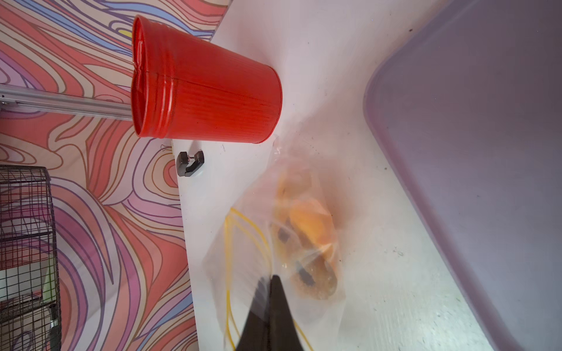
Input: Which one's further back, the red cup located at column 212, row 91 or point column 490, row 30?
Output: red cup located at column 212, row 91
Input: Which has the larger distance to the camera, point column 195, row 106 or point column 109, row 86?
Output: point column 109, row 86
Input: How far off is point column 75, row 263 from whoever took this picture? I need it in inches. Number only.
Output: 18.1
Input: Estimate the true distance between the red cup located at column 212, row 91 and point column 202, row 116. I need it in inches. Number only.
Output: 1.0
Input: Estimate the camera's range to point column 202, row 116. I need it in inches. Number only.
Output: 8.2
